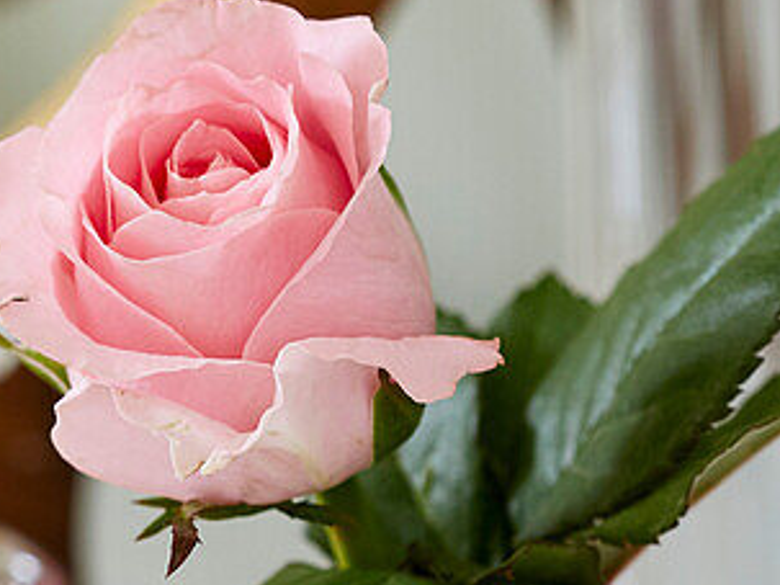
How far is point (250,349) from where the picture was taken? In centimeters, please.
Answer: ~55.0 cm.
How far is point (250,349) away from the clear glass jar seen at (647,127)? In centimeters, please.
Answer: ~16.9 cm.
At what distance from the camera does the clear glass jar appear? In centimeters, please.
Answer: ~70.6 cm.
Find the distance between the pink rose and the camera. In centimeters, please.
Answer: ~54.7 cm.
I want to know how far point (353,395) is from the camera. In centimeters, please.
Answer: ~55.9 cm.
